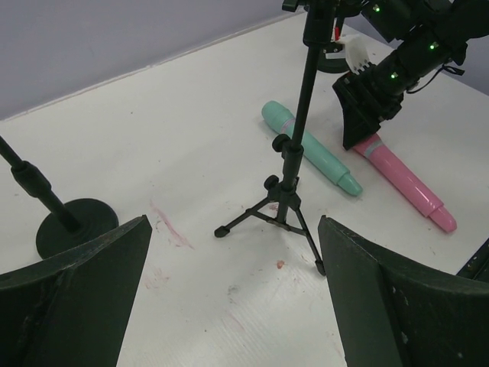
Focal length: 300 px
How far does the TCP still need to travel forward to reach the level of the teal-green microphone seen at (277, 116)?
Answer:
Around 14.2 in to go.
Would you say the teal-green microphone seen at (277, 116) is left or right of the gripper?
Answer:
From what I can see, right.
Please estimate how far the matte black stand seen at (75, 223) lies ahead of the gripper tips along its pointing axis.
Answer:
The matte black stand seen at (75, 223): 5.7 in.
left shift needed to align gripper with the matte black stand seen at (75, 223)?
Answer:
yes
